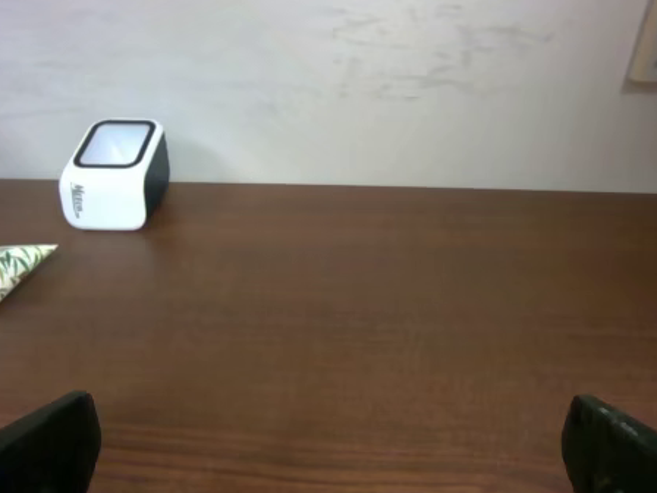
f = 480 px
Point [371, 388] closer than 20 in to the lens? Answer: Yes
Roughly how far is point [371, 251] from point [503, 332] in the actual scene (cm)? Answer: 15.6 cm
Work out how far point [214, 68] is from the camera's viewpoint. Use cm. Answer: 56.5 cm
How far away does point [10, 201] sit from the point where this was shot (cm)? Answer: 57.4 cm
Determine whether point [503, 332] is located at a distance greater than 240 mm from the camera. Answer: Yes
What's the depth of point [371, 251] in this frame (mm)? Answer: 484 mm
